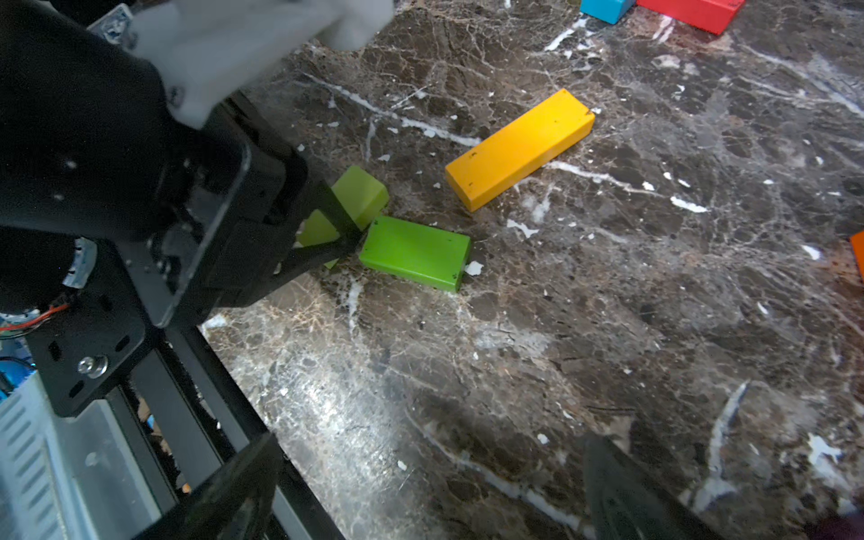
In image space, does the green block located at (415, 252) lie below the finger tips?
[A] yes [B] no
[B] no
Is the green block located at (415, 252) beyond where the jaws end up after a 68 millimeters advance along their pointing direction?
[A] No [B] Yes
[B] Yes
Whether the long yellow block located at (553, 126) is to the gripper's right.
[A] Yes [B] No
[A] Yes
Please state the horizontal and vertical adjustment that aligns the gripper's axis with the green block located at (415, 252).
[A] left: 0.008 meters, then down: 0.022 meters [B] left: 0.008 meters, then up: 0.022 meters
[B] left: 0.008 meters, then up: 0.022 meters
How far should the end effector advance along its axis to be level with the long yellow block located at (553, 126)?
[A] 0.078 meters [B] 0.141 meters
[B] 0.141 meters
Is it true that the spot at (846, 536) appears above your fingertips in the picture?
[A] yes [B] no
[B] no
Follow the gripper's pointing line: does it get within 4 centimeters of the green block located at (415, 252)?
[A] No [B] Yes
[B] Yes
